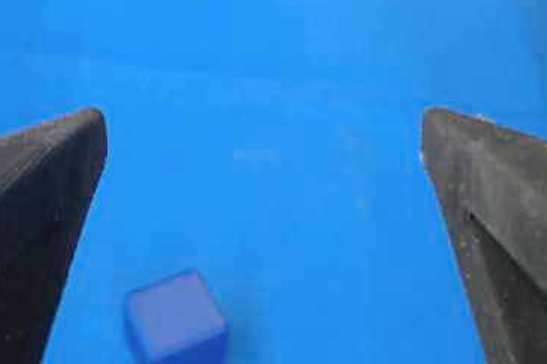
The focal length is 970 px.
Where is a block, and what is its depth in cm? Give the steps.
Location: (174, 325)
Edges: (132, 350), (221, 313)
Apparent span = √((221 - 132)² + (350 - 313)²) = 96 px
Physical span ≈ 4.5 cm
Depth = focal length × physical span / apparent span = 970 × 4.5 / 96 = 45.5 cm
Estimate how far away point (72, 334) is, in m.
0.487
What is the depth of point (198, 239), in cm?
53.6
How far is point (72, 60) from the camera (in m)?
0.621
